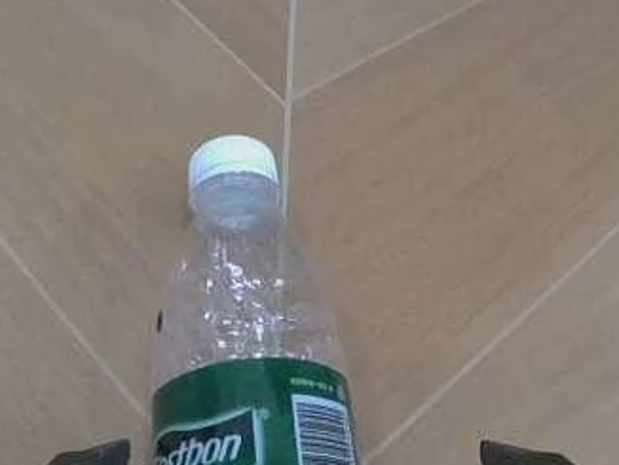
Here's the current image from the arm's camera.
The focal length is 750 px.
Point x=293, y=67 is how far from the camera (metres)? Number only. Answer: 0.338
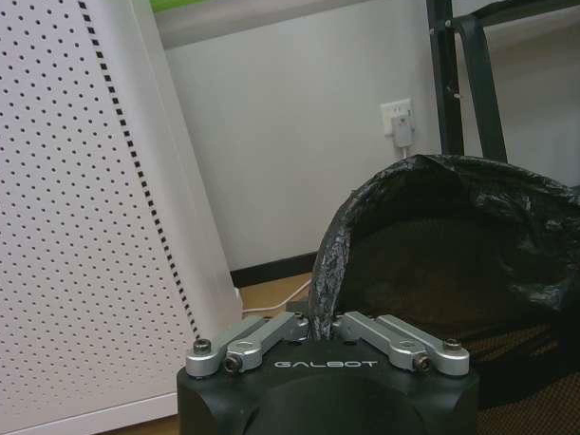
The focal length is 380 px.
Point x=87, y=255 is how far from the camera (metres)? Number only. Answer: 0.527
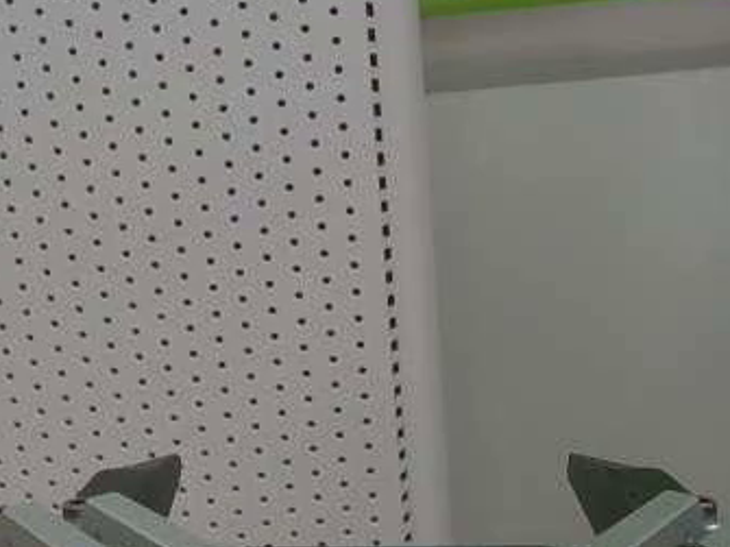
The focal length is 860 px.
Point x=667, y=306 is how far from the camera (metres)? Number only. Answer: 1.027
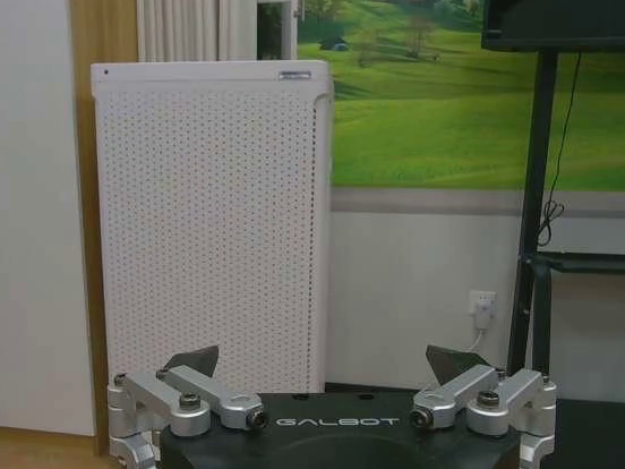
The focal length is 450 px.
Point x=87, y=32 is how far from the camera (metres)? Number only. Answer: 1.134
